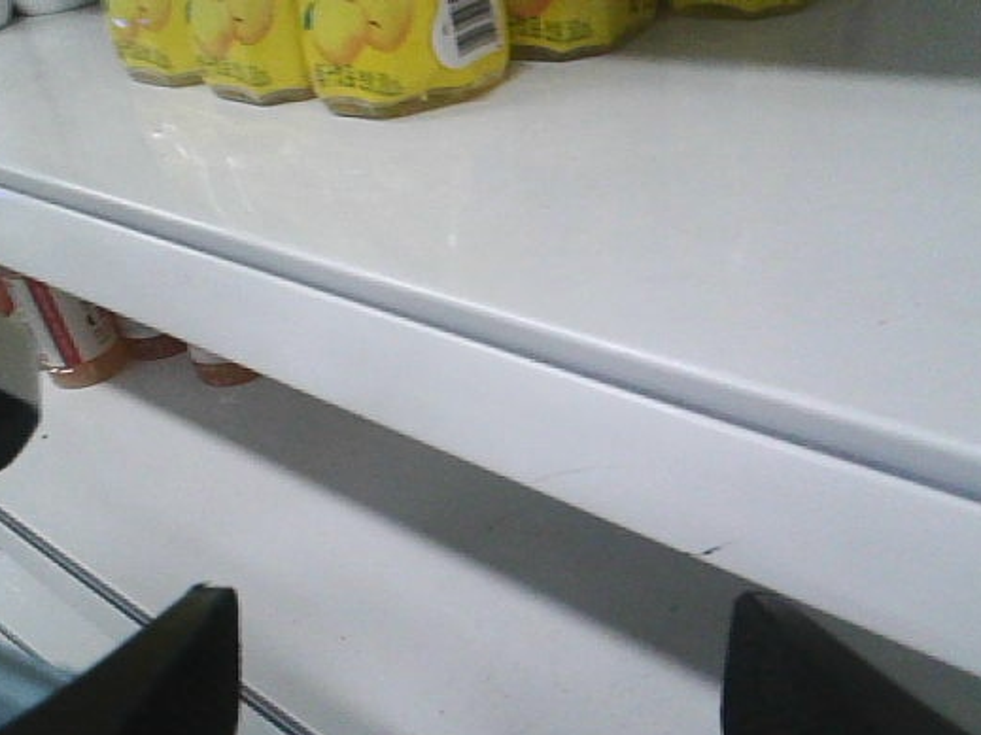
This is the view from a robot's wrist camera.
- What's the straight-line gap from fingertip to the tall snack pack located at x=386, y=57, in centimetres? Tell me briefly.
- Something like 24.6 centimeters.
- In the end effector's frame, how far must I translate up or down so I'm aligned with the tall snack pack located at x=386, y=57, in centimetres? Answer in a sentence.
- It's 7.3 centimeters up in the gripper's frame.
